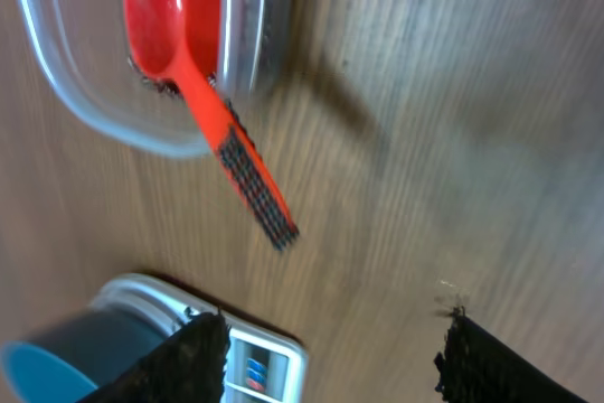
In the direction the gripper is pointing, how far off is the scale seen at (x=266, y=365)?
0.151 m

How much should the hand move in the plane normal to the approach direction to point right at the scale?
left by 0.065 m, down by 0.187 m

